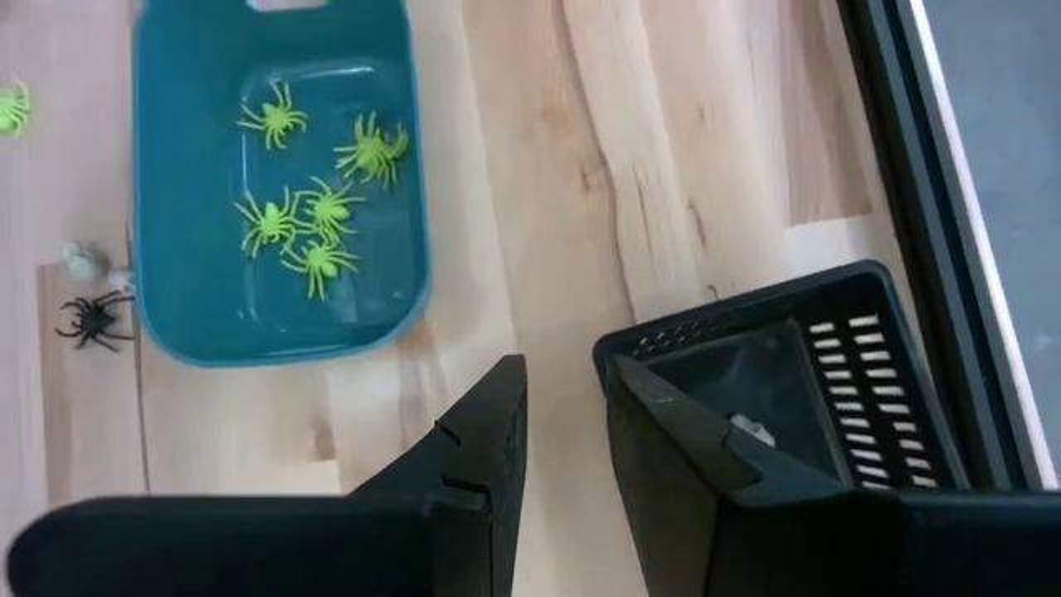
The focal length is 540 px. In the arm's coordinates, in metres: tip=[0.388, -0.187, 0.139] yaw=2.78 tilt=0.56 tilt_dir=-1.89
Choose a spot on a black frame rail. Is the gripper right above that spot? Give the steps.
Black frame rail: at (925, 201)
Spot straight below the gripper: (559, 396)
Gap right in the picture ≈ 0.161 m
Gap up in the picture ≈ 0.083 m
Picture right, in the arm's axes = (cos(yaw), sin(yaw)) = (cos(2.78), sin(2.78)) = (-0.935, 0.354)
Picture up, in the arm's axes = (-sin(yaw), cos(yaw)) = (-0.354, -0.935)
Move = gap right × picture right + gap up × picture up = 0.161 × (-0.935, 0.354) + 0.083 × (-0.354, -0.935) = (-0.180, -0.021) m
Target = tip + move = (0.388, -0.187) + (-0.180, -0.021) = (0.208, -0.208) m
Length of the move = √((-0.180)² + (-0.021)²) = 0.181 m
Lined up (within 0.02 m)? 0.181 ≥ 0.02, so no
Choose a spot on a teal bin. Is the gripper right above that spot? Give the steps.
Teal bin: at (229, 314)
Spot straight below the gripper: (559, 396)
Gap right in the picture ≈ -0.141 m
Gap up in the picture ≈ 0.032 m
Picture right, in the arm's axes = (cos(yaw), sin(yaw)) = (cos(2.78), sin(2.78)) = (-0.935, 0.354)
Picture up, in the arm's axes = (-sin(yaw), cos(yaw)) = (-0.354, -0.935)
Move = gap right × picture right + gap up × picture up = -0.141 × (-0.935, 0.354) + 0.032 × (-0.354, -0.935) = (0.121, -0.080) m
Target = tip + move = (0.388, -0.187) + (0.121, -0.080) = (0.509, -0.267) m
Length of the move = √(0.121² + (-0.080)²) = 0.145 m
Lined up (within 0.02 m)? 0.145 ≥ 0.02, so no
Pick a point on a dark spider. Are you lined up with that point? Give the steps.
Dark spider: at (93, 320)
Spot straight below the gripper: (559, 396)
Gap right in the picture ≈ -0.214 m
Gap up in the picture ≈ 0.032 m
Picture right, in the arm's axes = (cos(yaw), sin(yaw)) = (cos(2.78), sin(2.78)) = (-0.935, 0.354)
Picture up, in the arm's axes = (-sin(yaw), cos(yaw)) = (-0.354, -0.935)
Move = gap right × picture right + gap up × picture up = -0.214 × (-0.935, 0.354) + 0.032 × (-0.354, -0.935) = (0.189, -0.106) m
Target = tip + move = (0.388, -0.187) + (0.189, -0.106) = (0.577, -0.293) m
Length of the move = √(0.189² + (-0.106)²) = 0.217 m
Lined up (within 0.02 m)? 0.217 ≥ 0.02, so no
